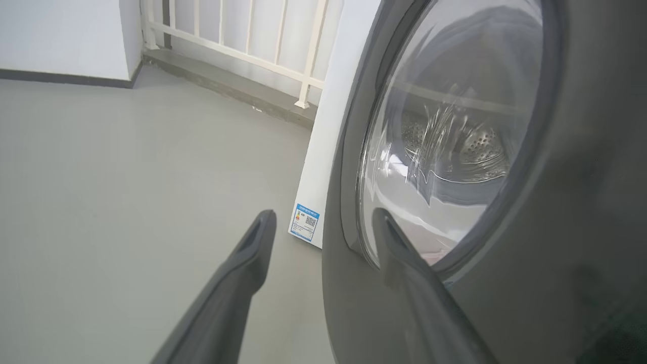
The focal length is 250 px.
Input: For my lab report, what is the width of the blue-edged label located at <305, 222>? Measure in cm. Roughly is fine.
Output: About 7 centimetres, judging by the image.
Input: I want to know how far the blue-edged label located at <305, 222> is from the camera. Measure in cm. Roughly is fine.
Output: The depth is 69 centimetres.
